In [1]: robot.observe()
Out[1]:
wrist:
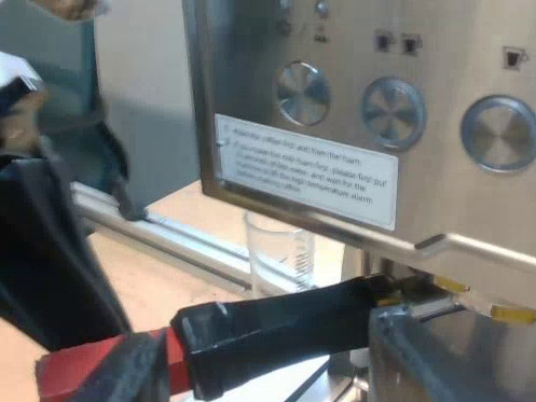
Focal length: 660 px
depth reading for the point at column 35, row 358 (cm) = 51.7
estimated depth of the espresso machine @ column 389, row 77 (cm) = 18.2
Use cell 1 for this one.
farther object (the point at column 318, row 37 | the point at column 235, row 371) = point at column 235, row 371
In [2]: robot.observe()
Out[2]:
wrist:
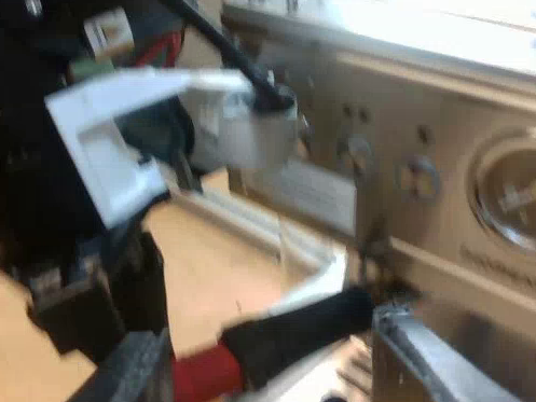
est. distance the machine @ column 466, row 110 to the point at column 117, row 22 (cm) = 12.5
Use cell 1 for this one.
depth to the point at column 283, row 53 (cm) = 20.1
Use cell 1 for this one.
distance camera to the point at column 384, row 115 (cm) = 18.8
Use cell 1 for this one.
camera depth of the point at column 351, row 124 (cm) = 19.7
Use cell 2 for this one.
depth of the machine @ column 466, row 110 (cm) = 22.7
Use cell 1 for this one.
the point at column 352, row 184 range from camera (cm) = 20.5
